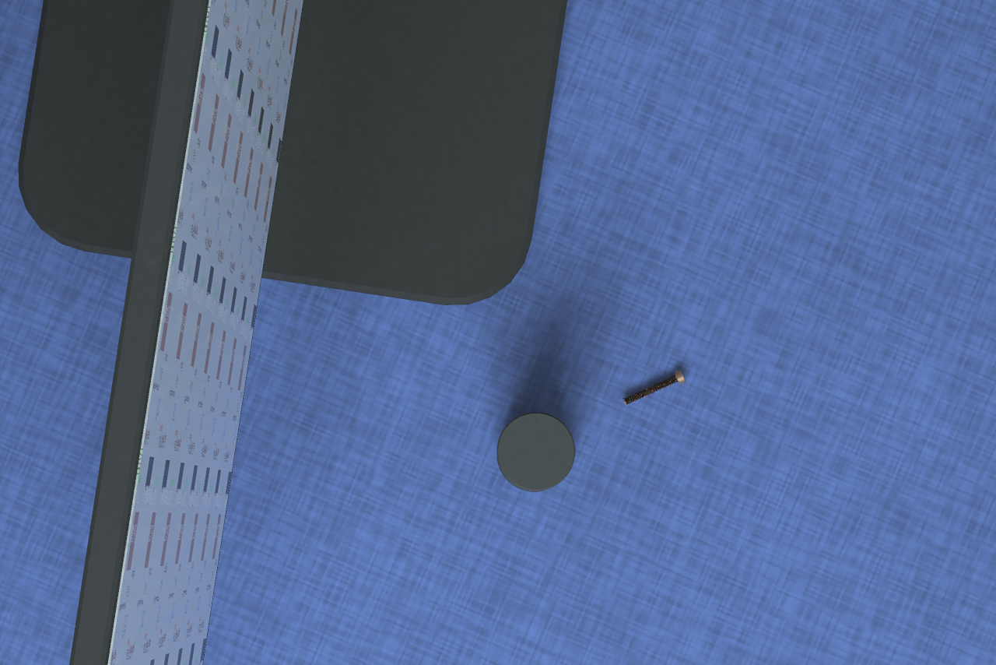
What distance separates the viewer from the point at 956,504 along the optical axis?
4.781ft

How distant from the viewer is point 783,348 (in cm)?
145.9

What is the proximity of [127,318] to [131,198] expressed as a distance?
444 millimetres

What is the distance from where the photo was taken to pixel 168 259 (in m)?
1.02

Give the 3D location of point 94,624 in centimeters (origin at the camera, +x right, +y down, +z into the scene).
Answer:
(-9.2, 6.6, 100.7)

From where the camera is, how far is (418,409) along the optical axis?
1.46 m

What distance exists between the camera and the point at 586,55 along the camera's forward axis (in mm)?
1463

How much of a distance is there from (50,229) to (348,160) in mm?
100

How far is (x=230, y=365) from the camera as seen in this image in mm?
1284

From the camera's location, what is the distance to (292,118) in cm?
145.2

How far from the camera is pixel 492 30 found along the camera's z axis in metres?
1.45

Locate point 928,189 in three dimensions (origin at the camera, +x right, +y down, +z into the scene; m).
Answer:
(0.142, -0.047, 1.462)

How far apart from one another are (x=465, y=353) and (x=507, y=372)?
0.01 m

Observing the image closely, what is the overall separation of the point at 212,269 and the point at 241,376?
0.630 feet

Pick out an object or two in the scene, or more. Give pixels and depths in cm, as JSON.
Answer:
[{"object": "bolt", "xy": [656, 387], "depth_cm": 145.5}]
